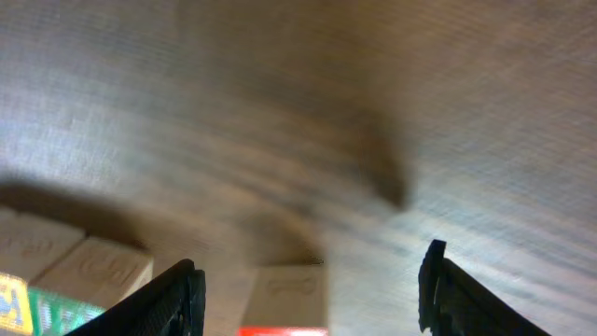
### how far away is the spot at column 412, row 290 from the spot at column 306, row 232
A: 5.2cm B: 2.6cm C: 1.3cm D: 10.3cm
A

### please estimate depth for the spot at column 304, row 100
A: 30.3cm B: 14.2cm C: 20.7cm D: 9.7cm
D

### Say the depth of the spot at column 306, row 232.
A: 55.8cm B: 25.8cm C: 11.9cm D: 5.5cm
C

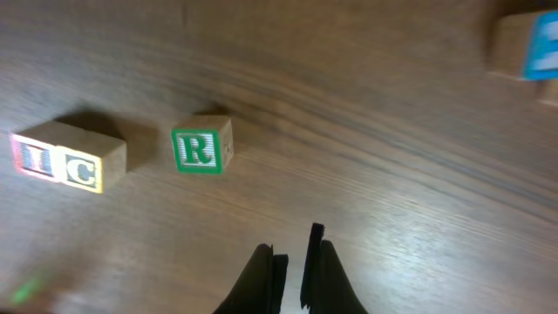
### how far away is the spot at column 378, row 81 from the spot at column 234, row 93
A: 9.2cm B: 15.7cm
A

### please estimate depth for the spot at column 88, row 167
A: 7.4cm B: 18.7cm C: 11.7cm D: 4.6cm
B

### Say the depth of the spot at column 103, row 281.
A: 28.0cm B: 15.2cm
A

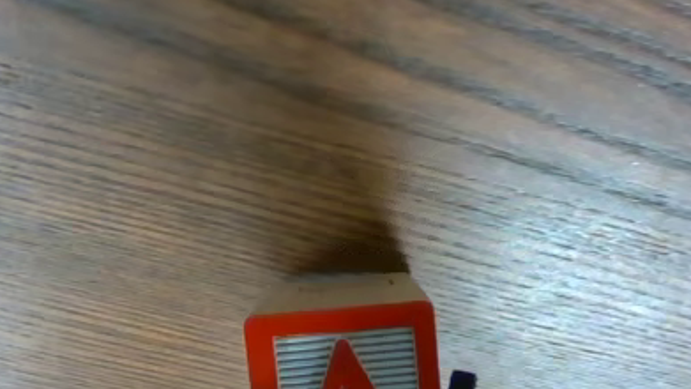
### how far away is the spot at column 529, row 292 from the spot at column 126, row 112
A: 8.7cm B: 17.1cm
A

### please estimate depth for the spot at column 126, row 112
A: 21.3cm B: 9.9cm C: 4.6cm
B

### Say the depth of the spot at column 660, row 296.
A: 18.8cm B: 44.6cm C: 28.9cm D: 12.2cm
D

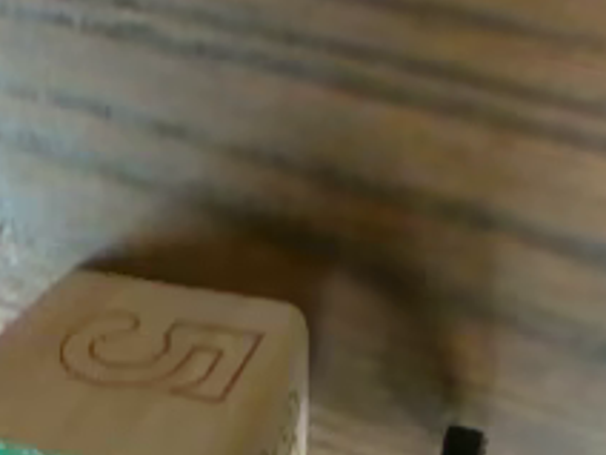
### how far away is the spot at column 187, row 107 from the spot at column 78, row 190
1.8cm

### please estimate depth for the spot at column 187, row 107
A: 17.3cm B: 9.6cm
B

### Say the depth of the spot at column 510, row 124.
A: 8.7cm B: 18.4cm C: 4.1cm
A

